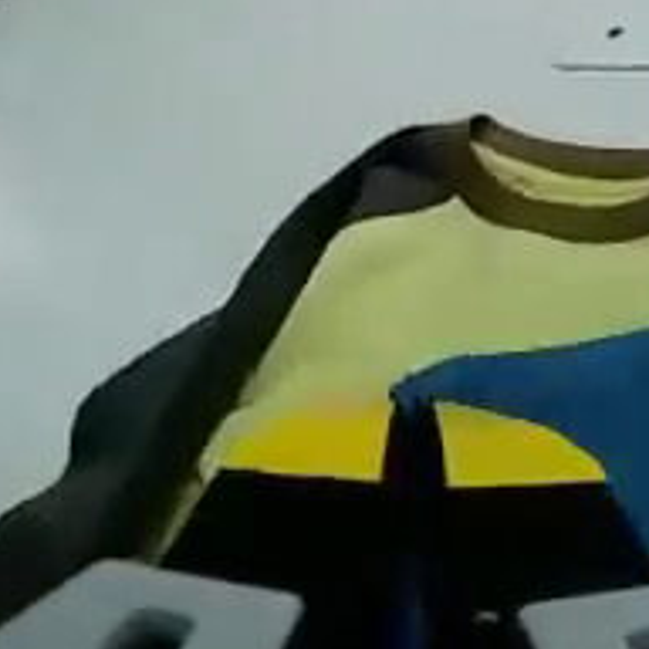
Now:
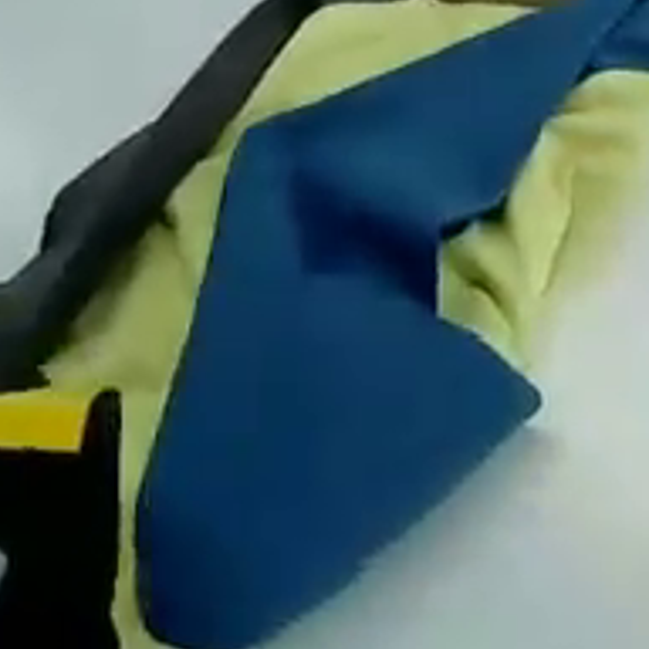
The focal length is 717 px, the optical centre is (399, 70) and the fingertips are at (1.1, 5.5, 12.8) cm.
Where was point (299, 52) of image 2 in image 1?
[331, 274]
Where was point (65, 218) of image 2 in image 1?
[97, 436]
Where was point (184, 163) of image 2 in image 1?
[219, 409]
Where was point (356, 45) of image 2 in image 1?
[390, 267]
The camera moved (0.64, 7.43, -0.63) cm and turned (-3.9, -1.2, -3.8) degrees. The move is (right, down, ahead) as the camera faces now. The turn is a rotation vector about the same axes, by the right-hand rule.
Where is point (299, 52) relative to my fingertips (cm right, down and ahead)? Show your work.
Same point in image 1: (331, 274)
Lens distortion: small
Without the rotation = (331, 274) rotated by (3.9, 1.2, 3.8) degrees = (336, 218)
Disparity in y = 218 - 52 = 166 px
Pixels from centre = 218 - 70 = 148 px
Depth = (focal length × move down - pixels from centre × move ahead) / disparity = (717 × 7.43 - 148 × (-0.63)) / 166 = (5327.31 - (-93.24)) / 166 = 5420.55 / 166 = 32.7 cm
Right of the camera = (x - centre x) × depth / focal length = (299 - 399) × 32.7 / 717 = -4.6 cm
Down from the camera = (y - centre y) × depth / focal length = (52 - 70) × 32.7 / 717 = -0.8 cm
From the fingertips = (right, down, depth) - fingertips = (-4.6, -0.8, 32.7) - (1.1, 5.5, 12.8) = (-5.7, -6.3, 19.9) cm
Would closing now pinch that exact spot? no
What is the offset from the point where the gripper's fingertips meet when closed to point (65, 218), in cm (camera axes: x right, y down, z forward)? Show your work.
Same point in image 1: (97, 436)
Lens distortion: too large to triangulate
Estimated depth ≈ 30.5 cm
Right of the camera ≈ -15.6 cm
Down from the camera ≈ 6.9 cm
From the fingertips = (right, down, depth) - fingertips = (-15.6, 6.9, 30.5) - (1.1, 5.5, 12.8) = (-16.7, 1.4, 17.7) cm
Would closing now pinch that exact spot? no
